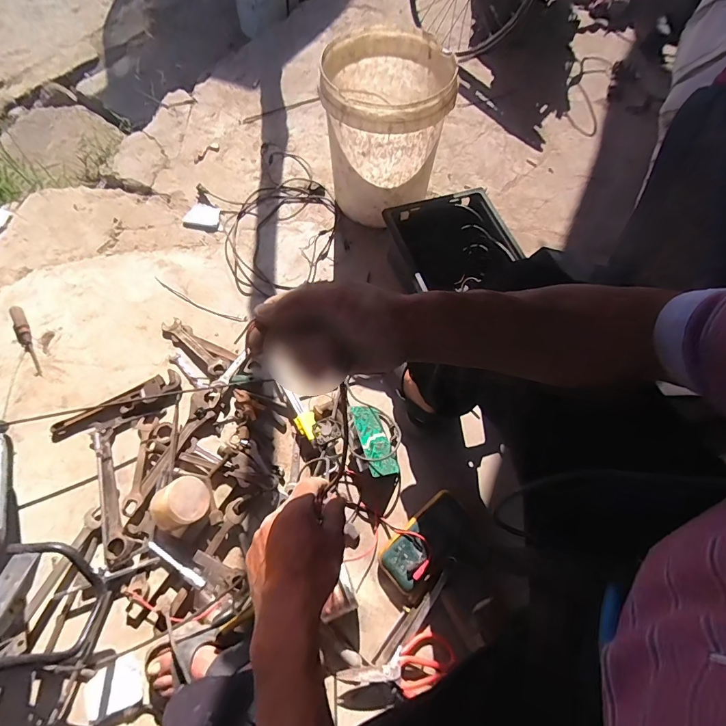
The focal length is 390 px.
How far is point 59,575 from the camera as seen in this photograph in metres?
0.743

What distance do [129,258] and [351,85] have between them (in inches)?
29.67

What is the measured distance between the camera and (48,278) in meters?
1.031

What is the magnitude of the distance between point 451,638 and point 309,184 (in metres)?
1.174

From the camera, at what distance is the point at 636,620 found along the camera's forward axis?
0.286 m

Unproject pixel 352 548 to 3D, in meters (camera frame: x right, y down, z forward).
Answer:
(-0.021, 0.362, 0.767)

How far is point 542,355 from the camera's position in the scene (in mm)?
356

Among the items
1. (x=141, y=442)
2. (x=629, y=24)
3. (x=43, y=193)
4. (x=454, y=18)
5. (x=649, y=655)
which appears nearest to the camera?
(x=649, y=655)

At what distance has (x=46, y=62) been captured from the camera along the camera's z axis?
171.3 centimetres

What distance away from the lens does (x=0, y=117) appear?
1.571 m

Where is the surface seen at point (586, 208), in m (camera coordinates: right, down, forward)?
(0.679, -0.469, 1.196)

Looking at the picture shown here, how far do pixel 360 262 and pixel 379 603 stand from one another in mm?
777

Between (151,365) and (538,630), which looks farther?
(151,365)

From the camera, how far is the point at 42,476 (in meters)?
0.820

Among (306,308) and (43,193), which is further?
(43,193)

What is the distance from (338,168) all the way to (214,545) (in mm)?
911

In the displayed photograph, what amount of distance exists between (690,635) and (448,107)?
0.996 m

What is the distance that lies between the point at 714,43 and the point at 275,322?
1606 mm

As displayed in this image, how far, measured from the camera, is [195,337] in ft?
3.107

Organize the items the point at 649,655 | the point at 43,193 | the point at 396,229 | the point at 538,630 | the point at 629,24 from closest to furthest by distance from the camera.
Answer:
the point at 649,655, the point at 538,630, the point at 396,229, the point at 43,193, the point at 629,24

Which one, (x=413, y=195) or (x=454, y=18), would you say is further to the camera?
(x=454, y=18)

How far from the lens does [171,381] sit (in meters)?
0.883

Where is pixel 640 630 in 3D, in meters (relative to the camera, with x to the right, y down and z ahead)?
(0.195, 0.189, 0.277)
